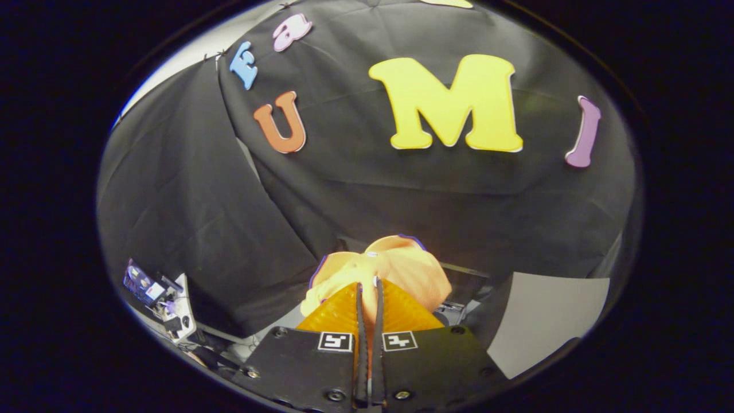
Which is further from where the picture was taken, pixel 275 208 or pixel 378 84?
pixel 275 208

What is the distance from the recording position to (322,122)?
0.553 metres

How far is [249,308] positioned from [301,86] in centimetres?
180.3

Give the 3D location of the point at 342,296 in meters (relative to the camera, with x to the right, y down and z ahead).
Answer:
(-0.021, 0.071, 0.116)

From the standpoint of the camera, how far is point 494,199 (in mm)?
501

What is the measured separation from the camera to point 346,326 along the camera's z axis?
0.079m

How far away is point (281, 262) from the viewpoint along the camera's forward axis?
115.2 cm

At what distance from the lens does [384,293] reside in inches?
4.63

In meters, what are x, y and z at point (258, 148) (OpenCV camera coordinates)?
(-0.596, -0.363, 0.785)

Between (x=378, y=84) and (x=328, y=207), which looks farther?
(x=328, y=207)

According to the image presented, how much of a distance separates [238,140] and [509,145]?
119.3 cm

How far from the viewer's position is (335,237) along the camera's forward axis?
116.8 centimetres

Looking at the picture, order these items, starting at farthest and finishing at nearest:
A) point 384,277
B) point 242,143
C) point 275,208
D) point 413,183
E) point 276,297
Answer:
point 276,297 → point 275,208 → point 242,143 → point 413,183 → point 384,277

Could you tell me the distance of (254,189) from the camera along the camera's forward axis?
2.962ft

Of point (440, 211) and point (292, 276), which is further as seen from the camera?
point (292, 276)

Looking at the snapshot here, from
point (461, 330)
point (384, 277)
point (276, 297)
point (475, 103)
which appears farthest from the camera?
point (276, 297)

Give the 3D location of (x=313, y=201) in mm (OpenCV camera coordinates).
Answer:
(-298, -40, 910)

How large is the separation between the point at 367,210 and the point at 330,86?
1.962 feet

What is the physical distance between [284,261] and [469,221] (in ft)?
3.910

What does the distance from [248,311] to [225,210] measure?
3.578 ft

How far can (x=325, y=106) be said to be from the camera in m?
0.494

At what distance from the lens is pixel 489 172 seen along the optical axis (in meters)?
0.446

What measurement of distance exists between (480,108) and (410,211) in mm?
501
